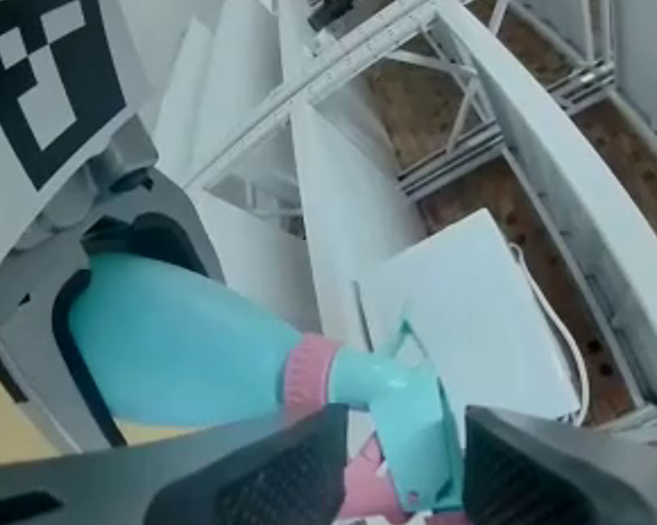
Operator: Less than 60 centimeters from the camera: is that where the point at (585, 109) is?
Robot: no
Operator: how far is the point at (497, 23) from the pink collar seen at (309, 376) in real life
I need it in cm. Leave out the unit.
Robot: 100.9
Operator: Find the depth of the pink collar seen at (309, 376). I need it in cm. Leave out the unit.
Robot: 12.6
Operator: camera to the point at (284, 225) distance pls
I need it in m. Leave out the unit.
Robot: 1.324
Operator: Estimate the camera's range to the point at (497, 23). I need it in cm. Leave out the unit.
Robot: 71.7
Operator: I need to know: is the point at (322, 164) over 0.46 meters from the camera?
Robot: yes
